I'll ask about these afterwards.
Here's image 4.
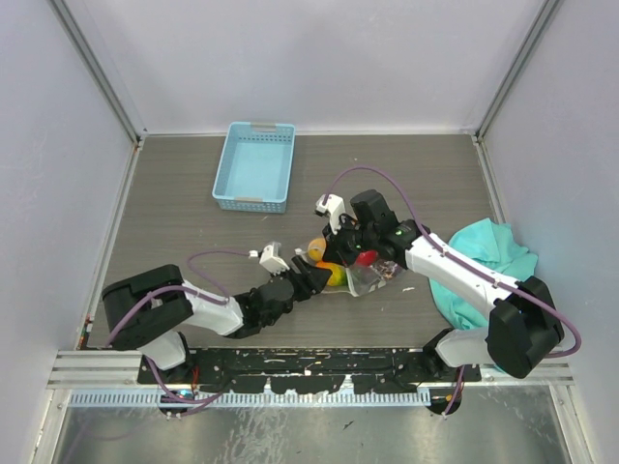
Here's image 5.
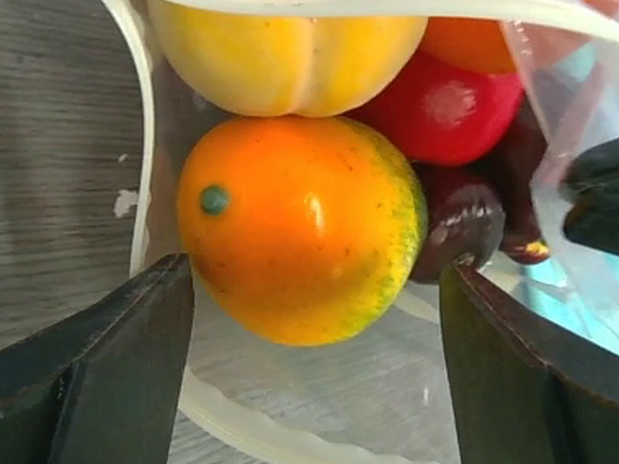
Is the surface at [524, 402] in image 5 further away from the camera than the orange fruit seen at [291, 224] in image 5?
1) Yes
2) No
2

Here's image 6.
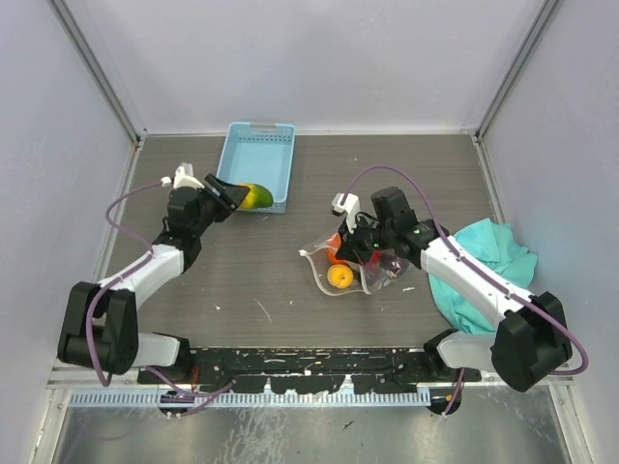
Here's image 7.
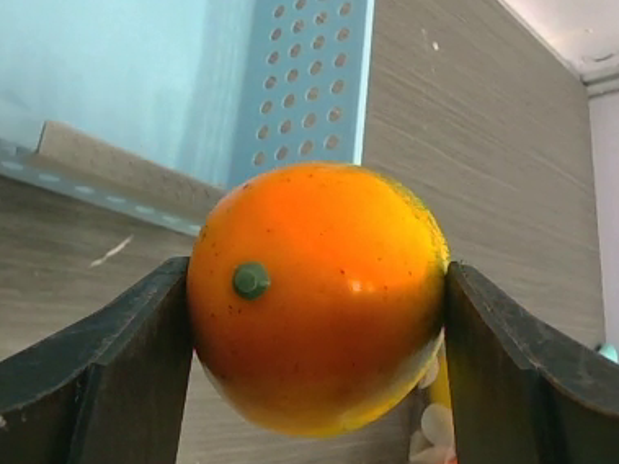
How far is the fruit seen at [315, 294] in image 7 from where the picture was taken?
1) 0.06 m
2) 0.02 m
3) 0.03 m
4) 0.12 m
4

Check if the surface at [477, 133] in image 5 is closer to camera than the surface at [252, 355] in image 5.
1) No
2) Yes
2

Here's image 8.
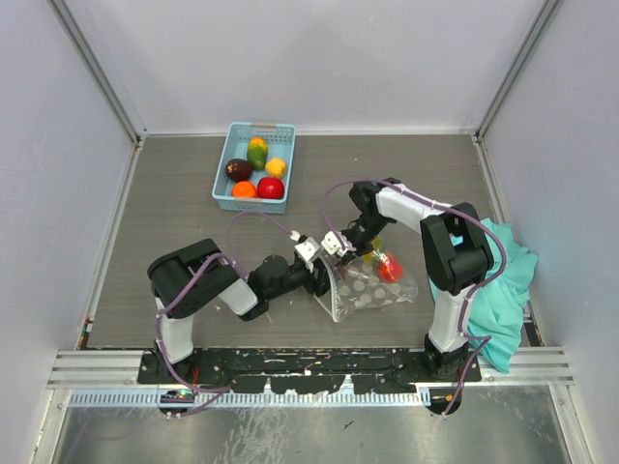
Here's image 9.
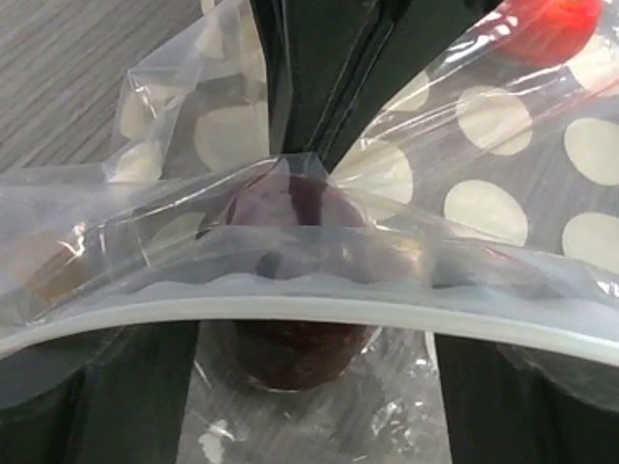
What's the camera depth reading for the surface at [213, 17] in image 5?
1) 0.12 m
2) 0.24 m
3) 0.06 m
1

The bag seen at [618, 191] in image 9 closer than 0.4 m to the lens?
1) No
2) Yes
2

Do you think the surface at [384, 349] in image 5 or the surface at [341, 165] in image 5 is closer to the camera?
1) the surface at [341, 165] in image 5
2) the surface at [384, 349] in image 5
1

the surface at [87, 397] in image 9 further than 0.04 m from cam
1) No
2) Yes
2

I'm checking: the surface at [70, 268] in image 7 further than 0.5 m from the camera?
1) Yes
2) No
2

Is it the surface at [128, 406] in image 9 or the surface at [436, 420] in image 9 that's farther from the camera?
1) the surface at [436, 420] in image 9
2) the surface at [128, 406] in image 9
1

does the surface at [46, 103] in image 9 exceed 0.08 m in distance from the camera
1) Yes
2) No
1

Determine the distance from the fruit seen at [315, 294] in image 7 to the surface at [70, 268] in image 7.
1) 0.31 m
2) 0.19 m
2

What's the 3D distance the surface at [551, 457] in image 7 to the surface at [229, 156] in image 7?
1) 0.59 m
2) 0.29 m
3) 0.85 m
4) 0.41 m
2

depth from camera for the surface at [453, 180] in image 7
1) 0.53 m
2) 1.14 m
1

